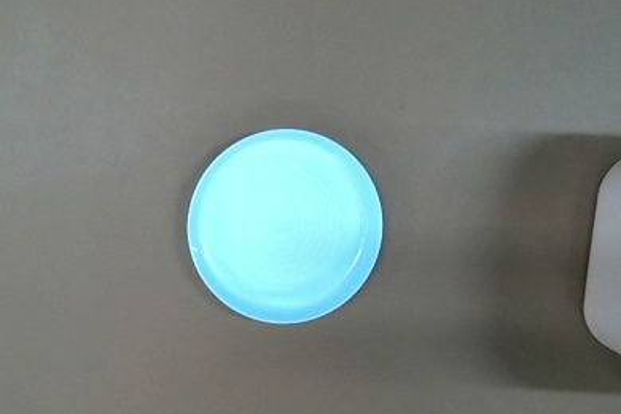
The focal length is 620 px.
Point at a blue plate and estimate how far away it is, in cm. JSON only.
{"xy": [285, 210], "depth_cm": 59.9}
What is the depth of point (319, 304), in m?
0.603
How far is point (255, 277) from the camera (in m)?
0.607
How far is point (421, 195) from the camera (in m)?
0.603
